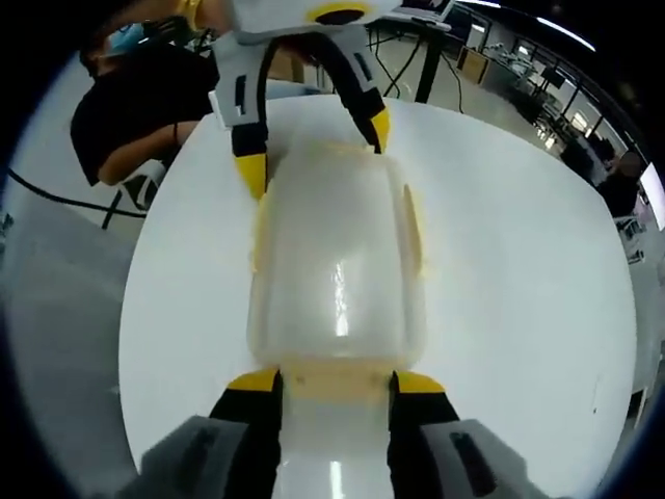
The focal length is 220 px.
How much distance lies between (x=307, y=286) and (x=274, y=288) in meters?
0.021

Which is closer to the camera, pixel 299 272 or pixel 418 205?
pixel 299 272

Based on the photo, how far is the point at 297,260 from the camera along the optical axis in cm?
14.2

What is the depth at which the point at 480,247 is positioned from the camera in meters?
0.157

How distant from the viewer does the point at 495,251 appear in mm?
156

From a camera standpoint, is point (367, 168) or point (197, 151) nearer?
point (367, 168)

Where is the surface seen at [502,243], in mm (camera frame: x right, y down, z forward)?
(157, -22, 160)

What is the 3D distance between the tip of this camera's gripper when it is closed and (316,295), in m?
0.044

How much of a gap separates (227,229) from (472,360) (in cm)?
21.2

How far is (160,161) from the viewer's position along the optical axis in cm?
37.5

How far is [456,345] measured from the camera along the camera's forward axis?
128 mm

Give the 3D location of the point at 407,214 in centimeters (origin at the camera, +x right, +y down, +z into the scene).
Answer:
(5.7, -4.0, 15.9)

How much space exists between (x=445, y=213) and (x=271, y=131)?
0.205m

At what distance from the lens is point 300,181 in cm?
16.1

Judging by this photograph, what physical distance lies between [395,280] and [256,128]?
0.136 m

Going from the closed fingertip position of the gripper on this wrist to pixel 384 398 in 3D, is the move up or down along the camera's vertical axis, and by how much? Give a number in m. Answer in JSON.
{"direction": "down", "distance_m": 0.021}

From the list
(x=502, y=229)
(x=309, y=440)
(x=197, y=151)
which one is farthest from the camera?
(x=197, y=151)

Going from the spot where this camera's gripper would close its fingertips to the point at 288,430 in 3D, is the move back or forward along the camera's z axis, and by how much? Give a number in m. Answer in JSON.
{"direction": "back", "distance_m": 0.020}

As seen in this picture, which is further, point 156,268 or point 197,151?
point 197,151

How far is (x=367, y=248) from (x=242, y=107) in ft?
0.410

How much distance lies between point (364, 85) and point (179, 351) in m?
0.239

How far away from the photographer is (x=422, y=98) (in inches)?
16.61

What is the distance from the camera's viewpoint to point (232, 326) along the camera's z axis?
0.433 feet

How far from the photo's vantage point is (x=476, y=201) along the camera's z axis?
17.6 cm

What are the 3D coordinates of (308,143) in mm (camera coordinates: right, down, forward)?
(-27, -126, 198)

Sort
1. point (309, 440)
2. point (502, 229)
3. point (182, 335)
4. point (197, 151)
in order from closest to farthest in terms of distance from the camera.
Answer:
point (309, 440) → point (182, 335) → point (502, 229) → point (197, 151)

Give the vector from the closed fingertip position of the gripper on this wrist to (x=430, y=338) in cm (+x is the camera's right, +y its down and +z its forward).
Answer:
(5.3, -0.8, 0.3)
